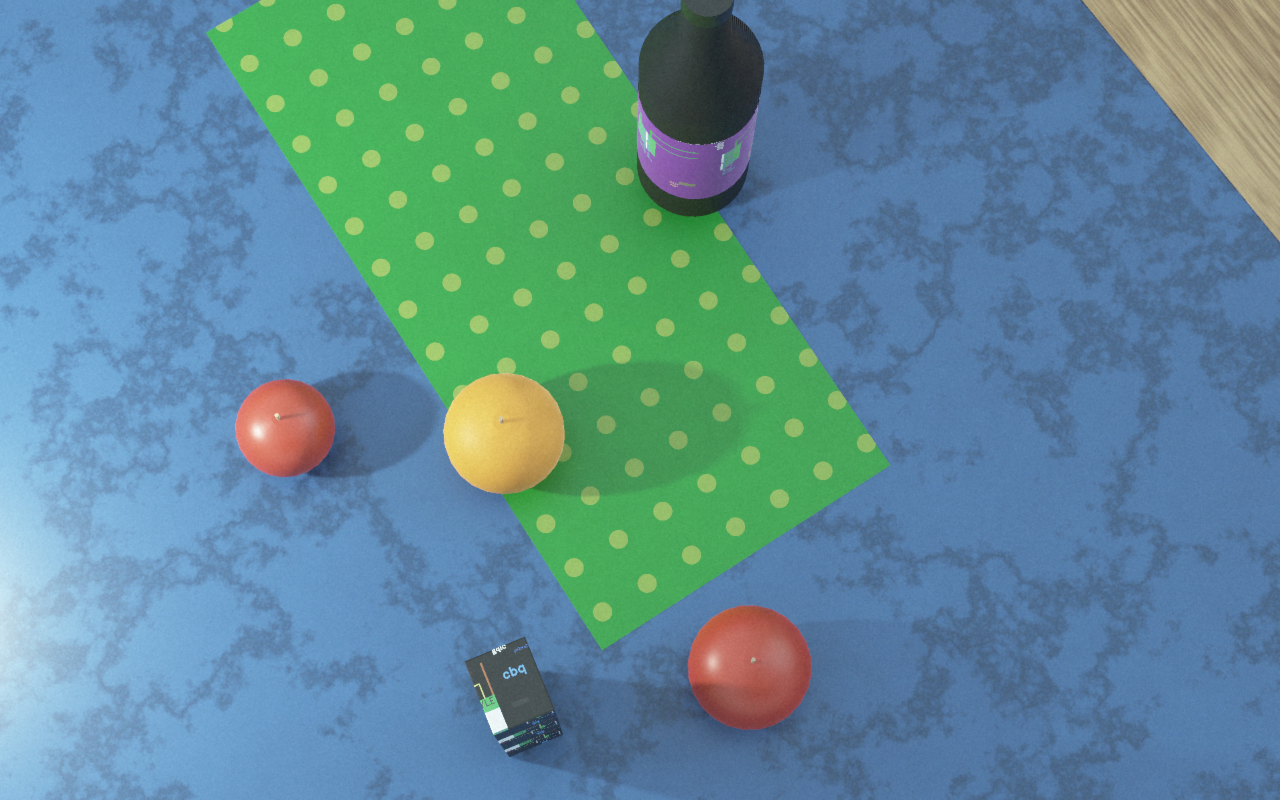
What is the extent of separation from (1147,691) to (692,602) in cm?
30.1

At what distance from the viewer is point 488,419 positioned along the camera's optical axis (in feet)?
4.81

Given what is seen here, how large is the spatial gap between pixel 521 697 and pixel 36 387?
44.1 centimetres

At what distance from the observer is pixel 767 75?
1.59m

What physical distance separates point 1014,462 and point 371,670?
444 millimetres

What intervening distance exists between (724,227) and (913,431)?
18.8 centimetres

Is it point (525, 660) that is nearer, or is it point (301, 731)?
point (525, 660)

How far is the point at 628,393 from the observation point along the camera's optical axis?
5.066 ft

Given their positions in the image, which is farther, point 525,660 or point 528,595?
point 528,595

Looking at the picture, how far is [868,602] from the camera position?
4.971 feet

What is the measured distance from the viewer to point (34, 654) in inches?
59.21

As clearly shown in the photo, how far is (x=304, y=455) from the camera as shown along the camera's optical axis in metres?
1.49

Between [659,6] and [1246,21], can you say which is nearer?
[659,6]

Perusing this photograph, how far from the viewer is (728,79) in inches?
53.71

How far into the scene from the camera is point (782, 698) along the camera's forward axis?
144.0 centimetres

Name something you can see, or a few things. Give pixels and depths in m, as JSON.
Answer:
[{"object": "bottle", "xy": [697, 107], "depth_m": 1.377}]

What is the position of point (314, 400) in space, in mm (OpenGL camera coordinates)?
(-210, 0, -1492)

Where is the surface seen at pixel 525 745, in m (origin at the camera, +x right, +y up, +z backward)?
(-0.072, -0.217, -1.456)
